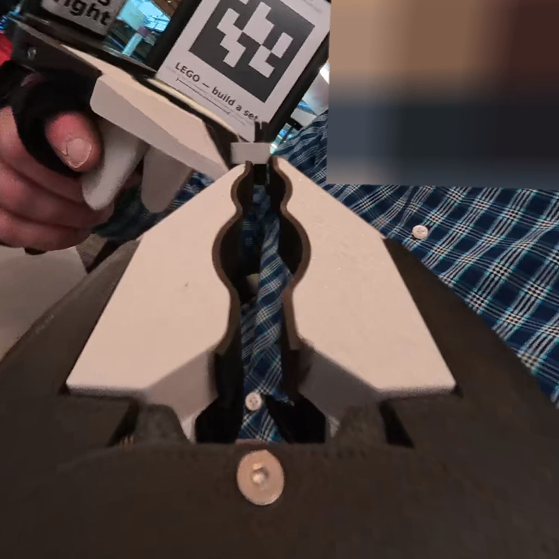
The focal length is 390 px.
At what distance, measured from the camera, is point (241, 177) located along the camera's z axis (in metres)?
0.116

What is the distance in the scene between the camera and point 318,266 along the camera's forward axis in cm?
8.8

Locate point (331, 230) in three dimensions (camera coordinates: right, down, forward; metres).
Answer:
(0.013, -0.013, 0.098)

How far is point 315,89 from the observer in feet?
13.269

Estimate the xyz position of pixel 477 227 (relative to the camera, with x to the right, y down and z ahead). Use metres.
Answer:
(0.127, -0.035, 0.257)

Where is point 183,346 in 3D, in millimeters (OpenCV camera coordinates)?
(-17, 11, 72)

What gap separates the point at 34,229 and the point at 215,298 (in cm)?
17.1

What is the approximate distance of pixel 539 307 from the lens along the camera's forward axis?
0.726 feet

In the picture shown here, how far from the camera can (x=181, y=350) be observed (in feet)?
0.235

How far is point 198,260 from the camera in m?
0.089

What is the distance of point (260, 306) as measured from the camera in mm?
311

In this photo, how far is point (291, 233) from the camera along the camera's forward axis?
3.90 inches

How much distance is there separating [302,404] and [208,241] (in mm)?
168

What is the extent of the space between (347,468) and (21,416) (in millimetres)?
48

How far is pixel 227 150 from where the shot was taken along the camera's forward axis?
151 mm
